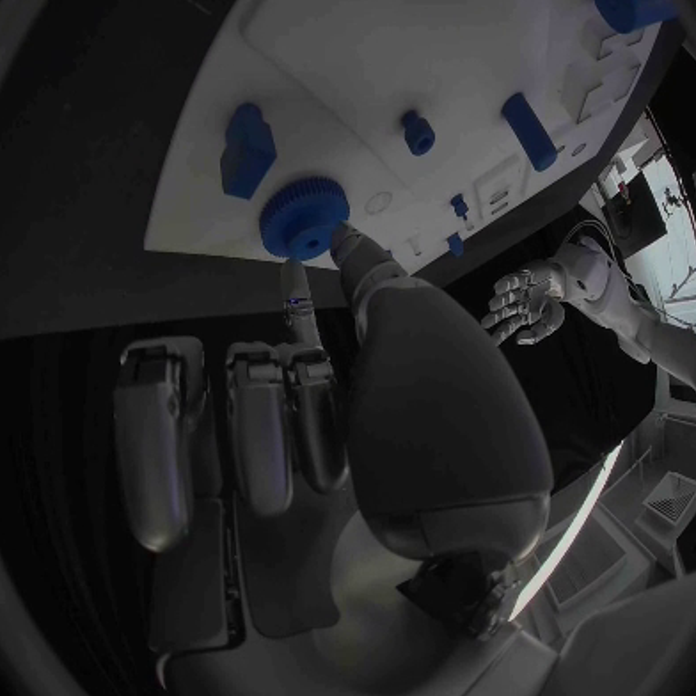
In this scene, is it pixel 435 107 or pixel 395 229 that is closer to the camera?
pixel 435 107

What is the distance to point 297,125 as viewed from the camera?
0.290ft

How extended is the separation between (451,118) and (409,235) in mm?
160

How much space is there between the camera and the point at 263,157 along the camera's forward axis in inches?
2.77

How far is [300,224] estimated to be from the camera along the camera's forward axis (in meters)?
0.131

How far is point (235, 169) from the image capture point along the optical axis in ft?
0.231

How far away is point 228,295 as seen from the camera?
0.218m

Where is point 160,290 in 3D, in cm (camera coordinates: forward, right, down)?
(15.6, -15.3, -3.4)

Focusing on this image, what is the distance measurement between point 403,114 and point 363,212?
92 mm

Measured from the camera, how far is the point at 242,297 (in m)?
0.236

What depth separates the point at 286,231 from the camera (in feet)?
0.442

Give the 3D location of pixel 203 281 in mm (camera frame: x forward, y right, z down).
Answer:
(176, -123, -43)

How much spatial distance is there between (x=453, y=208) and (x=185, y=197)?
0.254m

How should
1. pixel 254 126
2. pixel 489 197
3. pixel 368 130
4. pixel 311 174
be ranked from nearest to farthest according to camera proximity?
pixel 254 126
pixel 368 130
pixel 311 174
pixel 489 197

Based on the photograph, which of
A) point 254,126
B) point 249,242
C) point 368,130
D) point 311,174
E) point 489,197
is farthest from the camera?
point 489,197

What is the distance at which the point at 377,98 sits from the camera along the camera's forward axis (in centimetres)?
7.6

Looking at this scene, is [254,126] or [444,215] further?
[444,215]

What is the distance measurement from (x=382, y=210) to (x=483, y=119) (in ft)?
0.333

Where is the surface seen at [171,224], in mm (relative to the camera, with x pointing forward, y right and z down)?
(104, -100, -53)

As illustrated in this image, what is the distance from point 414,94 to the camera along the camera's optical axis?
78mm

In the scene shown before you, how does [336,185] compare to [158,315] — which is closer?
[336,185]

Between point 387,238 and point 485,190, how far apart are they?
0.377 feet
